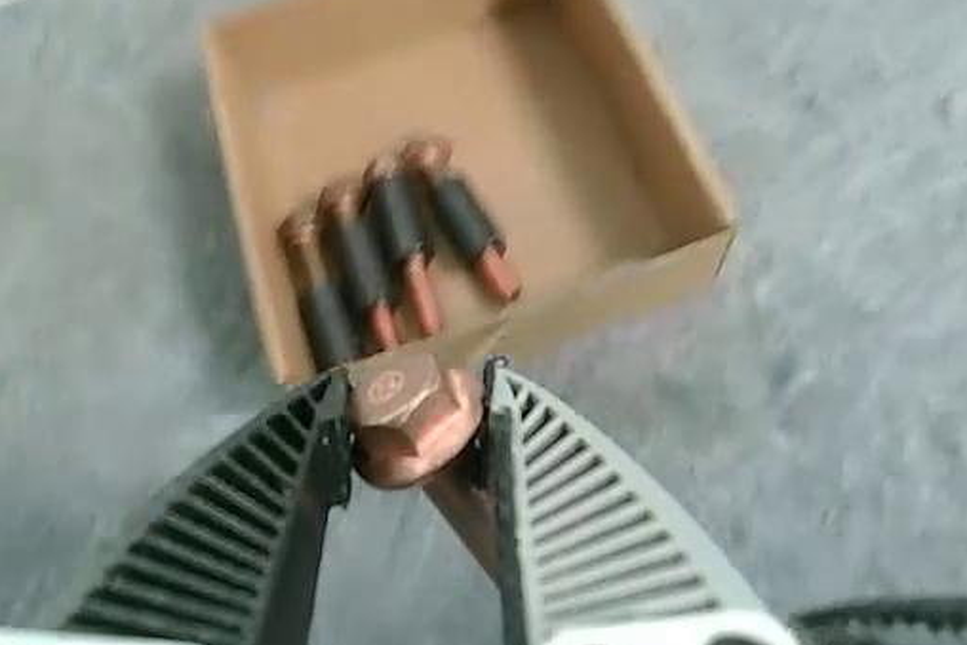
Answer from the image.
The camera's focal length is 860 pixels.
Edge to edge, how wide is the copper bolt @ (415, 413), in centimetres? about 1.8 cm
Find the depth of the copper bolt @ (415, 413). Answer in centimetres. about 12.2 cm
